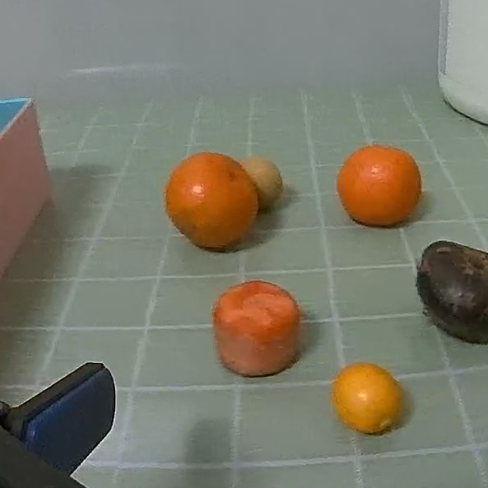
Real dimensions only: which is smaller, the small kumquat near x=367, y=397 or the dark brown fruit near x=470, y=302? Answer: small kumquat
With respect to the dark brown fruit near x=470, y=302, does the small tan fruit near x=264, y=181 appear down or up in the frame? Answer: up
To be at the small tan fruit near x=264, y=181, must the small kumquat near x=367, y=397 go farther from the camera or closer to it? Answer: farther
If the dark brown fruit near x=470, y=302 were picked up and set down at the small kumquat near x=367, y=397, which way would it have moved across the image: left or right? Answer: left
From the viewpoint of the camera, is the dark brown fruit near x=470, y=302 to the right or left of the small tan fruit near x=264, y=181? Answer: right
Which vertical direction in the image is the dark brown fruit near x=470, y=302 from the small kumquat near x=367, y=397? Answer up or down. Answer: up
